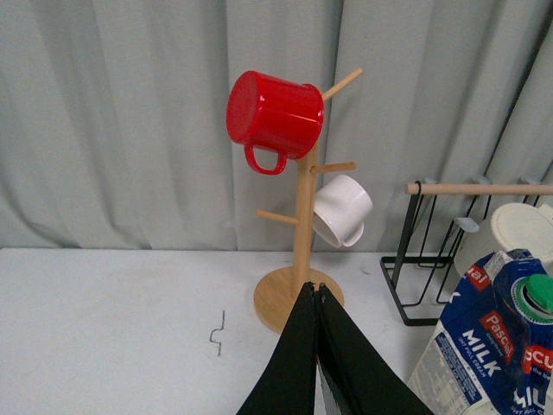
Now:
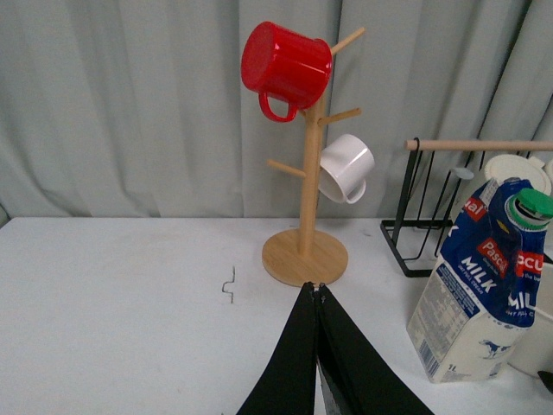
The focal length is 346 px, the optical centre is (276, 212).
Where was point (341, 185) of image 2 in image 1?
[336, 232]
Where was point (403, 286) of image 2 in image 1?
[401, 337]
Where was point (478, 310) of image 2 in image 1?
[479, 397]
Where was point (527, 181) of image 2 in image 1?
[537, 259]
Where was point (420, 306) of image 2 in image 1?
[417, 372]
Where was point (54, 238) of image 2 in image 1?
[40, 273]
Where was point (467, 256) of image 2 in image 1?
[468, 328]
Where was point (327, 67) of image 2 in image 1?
[319, 114]
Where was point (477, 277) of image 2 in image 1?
[479, 355]
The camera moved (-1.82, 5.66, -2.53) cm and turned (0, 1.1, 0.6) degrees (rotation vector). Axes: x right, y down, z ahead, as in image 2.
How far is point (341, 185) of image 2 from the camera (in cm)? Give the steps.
In image 1: (336, 232)
Lens distortion: small
Corrected for the turn = (336, 232) rotated by (0, -1.1, -0.6) degrees = (329, 231)
Disparity in y = 231 - 185 = 46 px
Pixels from centre = 231 - 212 = 19 px
Depth = (focal length · move down - pixels from centre · move ahead) / disparity = (346 · 5.66 - 19 · (-2.53)) / 46 = (1958.36 - (-48.07)) / 46 = 2006.43 / 46 = 43.6 cm
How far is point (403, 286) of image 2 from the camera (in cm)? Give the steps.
In image 1: (401, 337)
Lens distortion: small
Corrected for the turn = (401, 337) rotated by (0, -1.1, -0.6) degrees = (395, 335)
Disparity in y = 335 - 286 = 49 px
Pixels from centre = 335 - 212 = 123 px
Depth = (focal length · move down - pixels from centre · move ahead) / disparity = (346 · 5.66 - 123 · (-2.53)) / 49 = (1958.36 - (-311.19)) / 49 = 2269.55 / 49 = 46.3 cm
